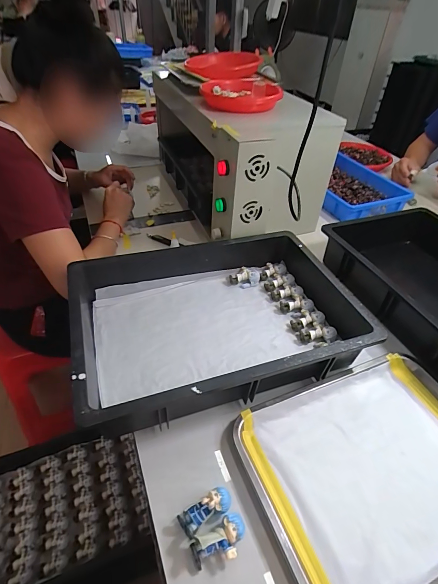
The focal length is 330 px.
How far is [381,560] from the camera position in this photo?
36.4 cm

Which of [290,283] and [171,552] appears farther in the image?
[290,283]

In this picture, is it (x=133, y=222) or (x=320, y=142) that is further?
(x=133, y=222)

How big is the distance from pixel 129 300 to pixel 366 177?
2.883 feet

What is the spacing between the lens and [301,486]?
41.5 centimetres

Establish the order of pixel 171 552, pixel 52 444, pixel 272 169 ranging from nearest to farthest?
1. pixel 171 552
2. pixel 272 169
3. pixel 52 444

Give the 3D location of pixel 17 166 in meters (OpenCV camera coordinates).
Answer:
(-0.382, -0.237, 0.620)

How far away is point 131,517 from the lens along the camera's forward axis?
2.538ft

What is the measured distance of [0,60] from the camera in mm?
1700

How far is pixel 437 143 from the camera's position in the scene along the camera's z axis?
127.1cm

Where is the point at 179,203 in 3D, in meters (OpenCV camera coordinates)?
(-0.116, -0.258, 0.957)

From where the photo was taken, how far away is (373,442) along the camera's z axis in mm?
464

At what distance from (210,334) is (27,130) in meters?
0.613

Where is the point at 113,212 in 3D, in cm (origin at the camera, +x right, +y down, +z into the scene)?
(-25.2, -19.0, 78.4)

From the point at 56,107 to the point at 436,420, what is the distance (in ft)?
2.940

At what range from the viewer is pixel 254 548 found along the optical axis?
1.214ft

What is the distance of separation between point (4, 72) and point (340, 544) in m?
2.336

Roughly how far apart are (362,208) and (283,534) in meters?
0.789

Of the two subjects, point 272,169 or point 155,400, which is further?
point 272,169

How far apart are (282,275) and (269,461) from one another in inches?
14.73

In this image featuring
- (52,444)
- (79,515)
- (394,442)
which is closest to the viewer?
(394,442)

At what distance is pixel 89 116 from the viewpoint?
68.2 centimetres

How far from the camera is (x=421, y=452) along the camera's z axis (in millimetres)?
460
